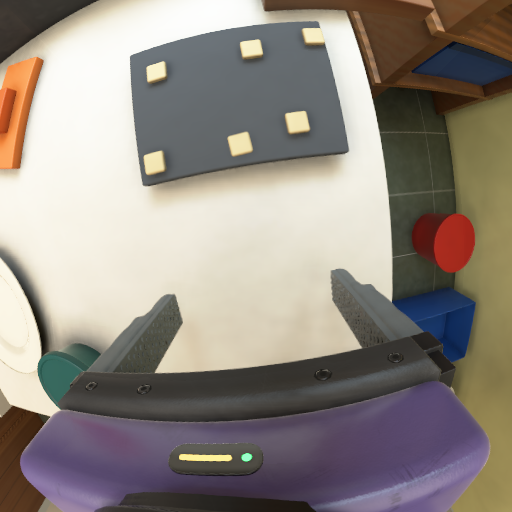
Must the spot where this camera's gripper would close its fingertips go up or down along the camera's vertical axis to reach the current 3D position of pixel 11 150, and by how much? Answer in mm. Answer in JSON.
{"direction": "up", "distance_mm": 143}

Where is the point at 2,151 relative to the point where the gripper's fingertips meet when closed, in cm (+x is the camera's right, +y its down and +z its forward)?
(-27.9, -14.6, -0.3)

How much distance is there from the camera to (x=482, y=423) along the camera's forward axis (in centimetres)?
84.4

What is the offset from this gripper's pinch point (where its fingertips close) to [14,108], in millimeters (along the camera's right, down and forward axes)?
(-262, -191, -14)

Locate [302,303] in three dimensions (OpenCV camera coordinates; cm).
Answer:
(4.1, 4.2, 23.0)

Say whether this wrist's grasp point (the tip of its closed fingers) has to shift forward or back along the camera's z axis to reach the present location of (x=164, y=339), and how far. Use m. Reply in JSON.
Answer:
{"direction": "back", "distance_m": 0.032}

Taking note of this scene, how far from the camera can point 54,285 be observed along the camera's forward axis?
230 mm

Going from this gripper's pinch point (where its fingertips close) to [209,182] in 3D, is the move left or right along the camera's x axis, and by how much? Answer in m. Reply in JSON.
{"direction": "left", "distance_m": 0.036}

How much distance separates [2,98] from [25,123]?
44mm

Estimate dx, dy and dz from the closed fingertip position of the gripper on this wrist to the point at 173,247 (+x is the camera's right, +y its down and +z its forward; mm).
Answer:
(-69, -37, 36)

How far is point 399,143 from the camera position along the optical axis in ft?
3.426

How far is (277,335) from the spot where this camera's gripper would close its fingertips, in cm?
7.3

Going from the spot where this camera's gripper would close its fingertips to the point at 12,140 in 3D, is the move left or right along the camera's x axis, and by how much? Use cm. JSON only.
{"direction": "left", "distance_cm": 25.9}

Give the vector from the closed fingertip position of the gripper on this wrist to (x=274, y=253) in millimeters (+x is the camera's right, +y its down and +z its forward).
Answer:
(17, -32, 36)

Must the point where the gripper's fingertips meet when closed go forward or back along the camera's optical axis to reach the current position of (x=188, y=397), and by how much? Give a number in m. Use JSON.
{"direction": "back", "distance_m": 0.122}

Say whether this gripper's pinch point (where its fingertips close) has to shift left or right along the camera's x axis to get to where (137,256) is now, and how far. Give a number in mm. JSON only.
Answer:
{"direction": "left", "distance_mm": 105}

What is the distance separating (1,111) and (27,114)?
0.109ft

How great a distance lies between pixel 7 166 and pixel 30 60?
124 mm

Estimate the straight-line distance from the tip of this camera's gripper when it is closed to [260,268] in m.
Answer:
0.044

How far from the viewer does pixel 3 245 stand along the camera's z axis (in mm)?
220
